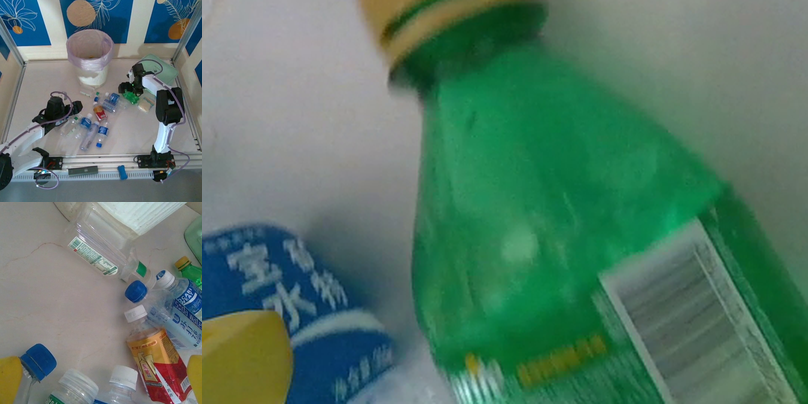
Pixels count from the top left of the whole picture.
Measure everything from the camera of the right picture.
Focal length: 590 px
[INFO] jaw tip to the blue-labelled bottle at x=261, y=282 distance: 7 cm
